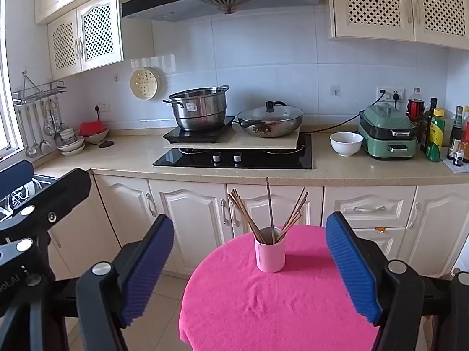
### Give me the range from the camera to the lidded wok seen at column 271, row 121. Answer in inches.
44.5 in

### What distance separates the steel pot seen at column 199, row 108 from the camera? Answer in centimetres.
121.2 cm

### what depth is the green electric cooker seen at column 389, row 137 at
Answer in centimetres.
99.2 cm

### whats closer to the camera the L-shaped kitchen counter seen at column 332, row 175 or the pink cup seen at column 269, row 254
the pink cup

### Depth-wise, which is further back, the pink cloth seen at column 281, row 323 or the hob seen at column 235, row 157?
the hob

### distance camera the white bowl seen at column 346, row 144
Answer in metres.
1.083 m

